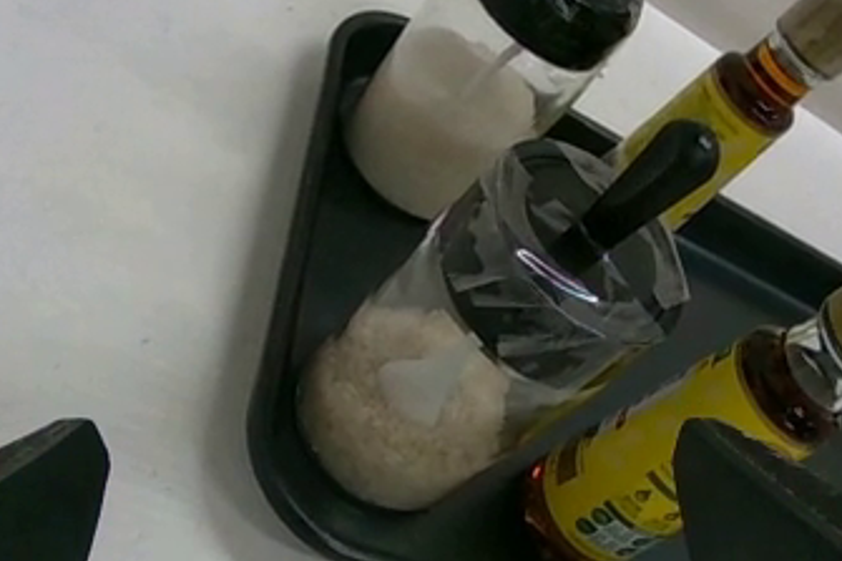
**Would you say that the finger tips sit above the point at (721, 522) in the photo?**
Yes.

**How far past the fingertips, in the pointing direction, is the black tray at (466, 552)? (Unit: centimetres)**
6.3cm in the pointing direction.

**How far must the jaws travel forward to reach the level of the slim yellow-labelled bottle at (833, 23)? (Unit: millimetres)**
The slim yellow-labelled bottle at (833, 23) is 201mm ahead.

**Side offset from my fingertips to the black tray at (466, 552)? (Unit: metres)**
For the black tray at (466, 552): 0.021m to the right.

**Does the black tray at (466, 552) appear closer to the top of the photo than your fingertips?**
No.

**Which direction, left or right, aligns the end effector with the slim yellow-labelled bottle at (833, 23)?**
Right for the slim yellow-labelled bottle at (833, 23).

